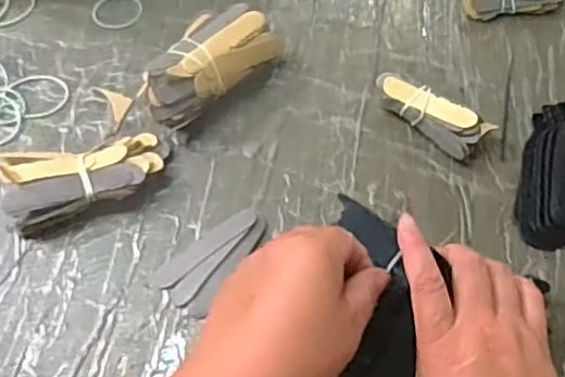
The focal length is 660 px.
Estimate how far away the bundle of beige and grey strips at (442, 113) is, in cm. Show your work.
Edge pixels: (378, 77), (478, 145)
Real span: about 9.7 cm
Span in pixels = sqrt((478 - 378)^2 + (145 - 77)^2) = 121 px
Depth = focal length * real span / span in pixels = 660 * 9.7 / 121 = 52.9 cm
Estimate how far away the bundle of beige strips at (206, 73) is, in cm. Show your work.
Edge pixels: (148, 103), (266, 18)
Real span: about 11.7 cm
Span in pixels = sqrt((266 - 148)^2 + (103 - 18)^2) = 145 px
Depth = focal length * real span / span in pixels = 660 * 11.7 / 145 = 53.3 cm
